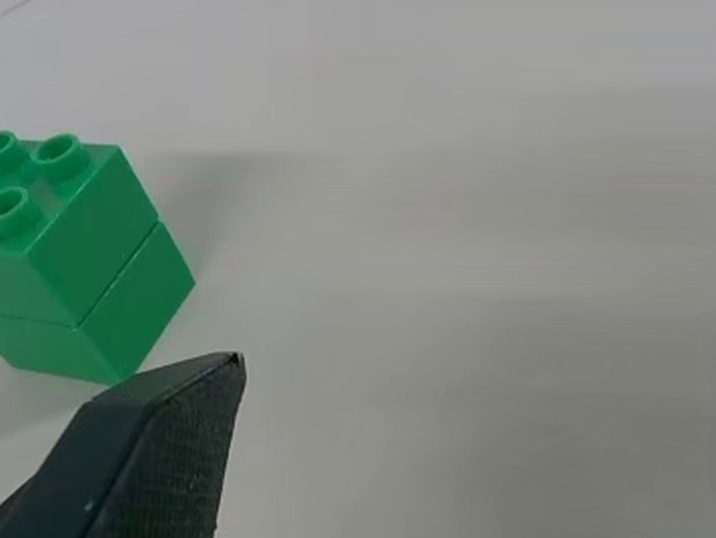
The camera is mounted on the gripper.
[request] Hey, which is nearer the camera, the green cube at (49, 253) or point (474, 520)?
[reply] I'd say point (474, 520).
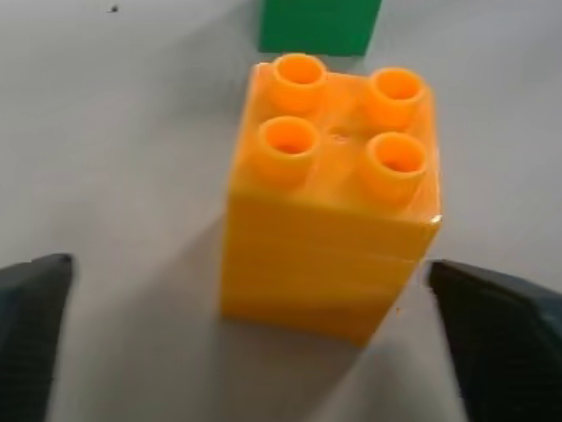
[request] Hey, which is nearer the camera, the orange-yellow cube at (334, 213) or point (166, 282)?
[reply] I'd say the orange-yellow cube at (334, 213).
